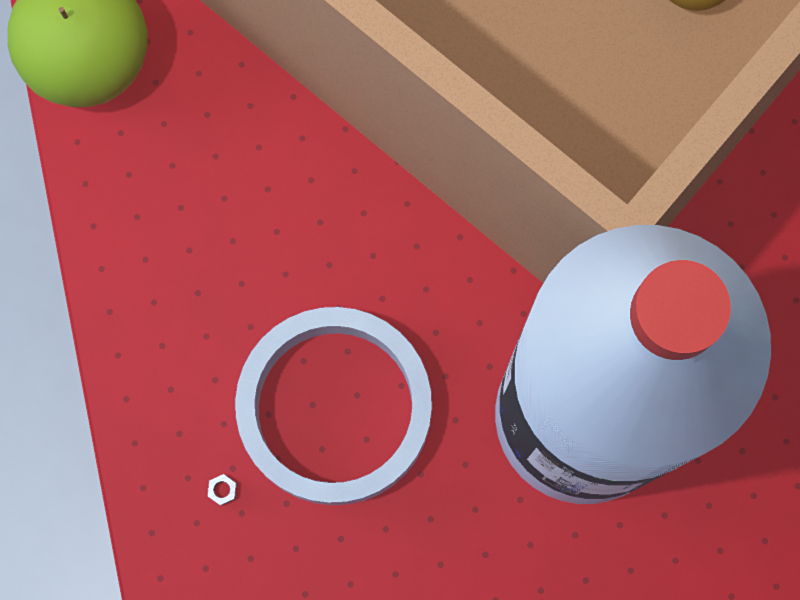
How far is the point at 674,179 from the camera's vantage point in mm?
700

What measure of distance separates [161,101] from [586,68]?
21.7 centimetres

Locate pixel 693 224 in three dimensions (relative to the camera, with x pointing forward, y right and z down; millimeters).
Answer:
(871, 148, -38)

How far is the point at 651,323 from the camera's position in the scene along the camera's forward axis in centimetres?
54.7

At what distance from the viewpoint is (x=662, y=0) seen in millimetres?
889

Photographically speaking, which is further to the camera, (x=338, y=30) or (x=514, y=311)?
(x=514, y=311)

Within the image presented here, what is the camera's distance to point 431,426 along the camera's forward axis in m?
0.85

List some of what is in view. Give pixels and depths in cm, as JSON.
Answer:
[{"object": "bottle", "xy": [631, 364], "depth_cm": 57.7}]

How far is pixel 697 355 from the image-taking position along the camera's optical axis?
1.843 ft

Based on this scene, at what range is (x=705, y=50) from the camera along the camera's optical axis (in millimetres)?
884

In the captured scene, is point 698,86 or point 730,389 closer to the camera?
point 730,389

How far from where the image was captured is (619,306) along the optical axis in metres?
0.58

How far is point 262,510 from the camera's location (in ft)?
2.78

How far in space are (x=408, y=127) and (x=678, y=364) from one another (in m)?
0.26

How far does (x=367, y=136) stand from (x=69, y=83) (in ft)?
0.49

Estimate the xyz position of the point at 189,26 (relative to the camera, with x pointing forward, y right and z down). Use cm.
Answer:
(89.0, -10.8, -14.1)

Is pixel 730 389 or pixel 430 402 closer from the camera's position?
pixel 730 389

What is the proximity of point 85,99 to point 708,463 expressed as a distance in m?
0.35
